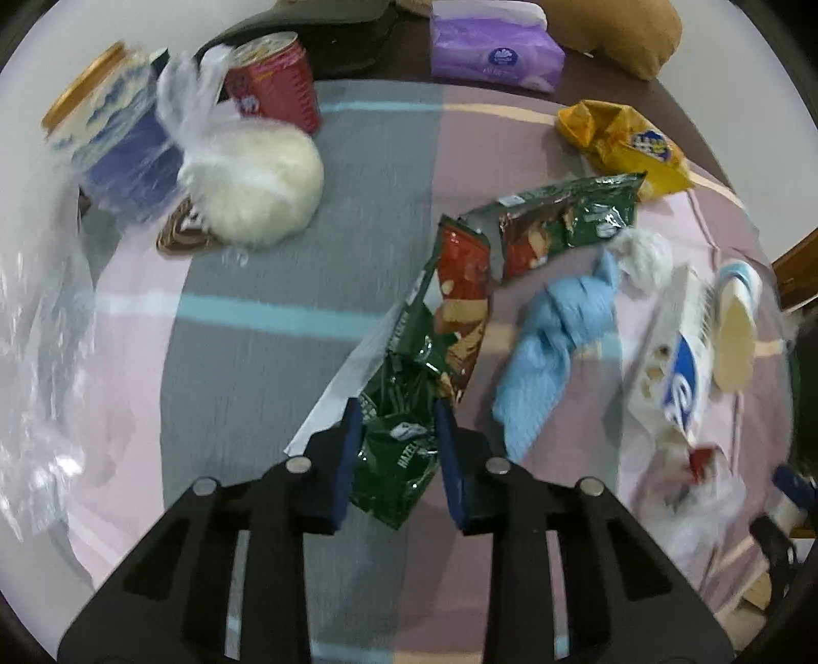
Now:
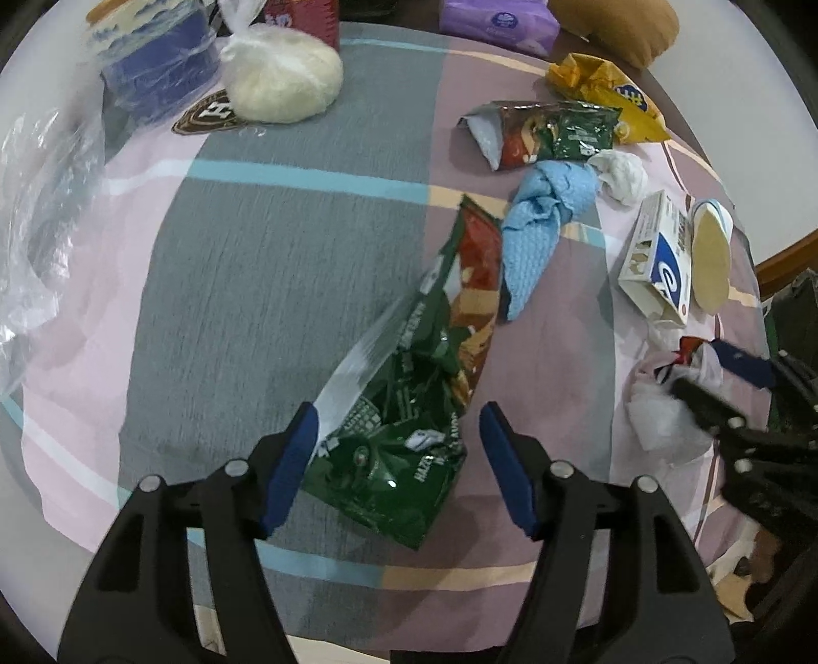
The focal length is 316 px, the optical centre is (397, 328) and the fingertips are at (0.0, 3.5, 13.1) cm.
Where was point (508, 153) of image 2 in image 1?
[513, 265]
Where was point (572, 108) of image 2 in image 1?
[588, 188]
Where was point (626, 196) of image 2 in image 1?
[647, 286]
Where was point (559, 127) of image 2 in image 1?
[574, 211]
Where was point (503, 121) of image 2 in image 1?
[506, 232]
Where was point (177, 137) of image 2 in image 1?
[162, 260]
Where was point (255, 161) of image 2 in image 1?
[242, 298]
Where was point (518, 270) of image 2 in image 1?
[519, 425]
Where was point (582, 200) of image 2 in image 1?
[595, 329]
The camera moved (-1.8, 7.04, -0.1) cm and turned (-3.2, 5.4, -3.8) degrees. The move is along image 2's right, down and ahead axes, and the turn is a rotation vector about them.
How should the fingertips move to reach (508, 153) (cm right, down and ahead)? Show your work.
In image 1: (513, 265)
Lens distortion: too large to triangulate
Estimated depth: about 16.2 cm
Right of the camera: about 6.8 cm
Down from the camera: about -10.7 cm
Offset = (right, down, depth) - fingertips = (6.8, -10.7, 16.2) - (0.0, 3.5, 13.1) = (6.8, -14.2, 3.1) cm
Would the fingertips close on that exact spot? no
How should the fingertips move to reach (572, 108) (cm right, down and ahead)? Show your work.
In image 1: (588, 188)
Lens distortion: too large to triangulate
Estimated depth: about 15.5 cm
Right of the camera: about 12.4 cm
Down from the camera: about -15.6 cm
Offset = (right, down, depth) - fingertips = (12.4, -15.6, 15.5) - (0.0, 3.5, 13.1) = (12.4, -19.1, 2.4) cm
Would the fingertips close on that exact spot? no
